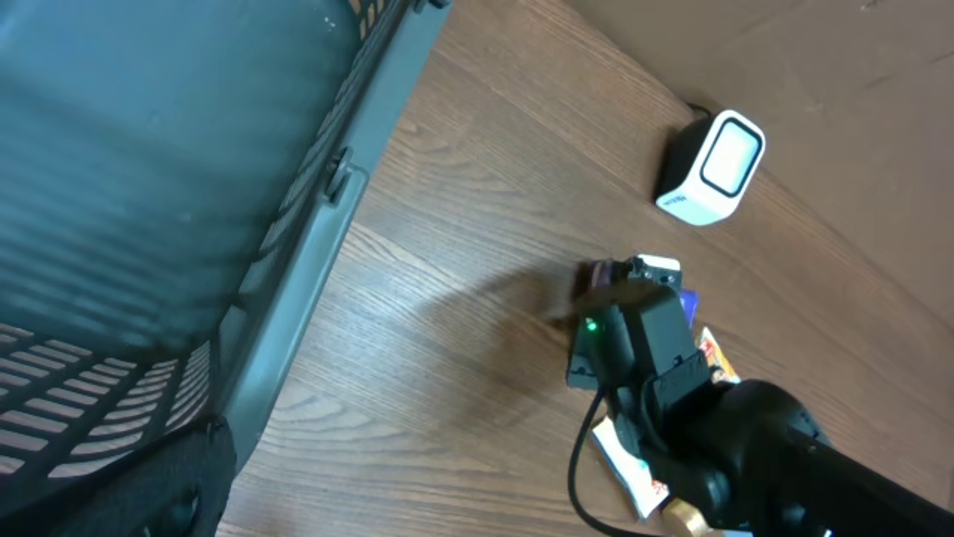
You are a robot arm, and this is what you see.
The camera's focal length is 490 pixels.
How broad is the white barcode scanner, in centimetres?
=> approximately 10.7cm
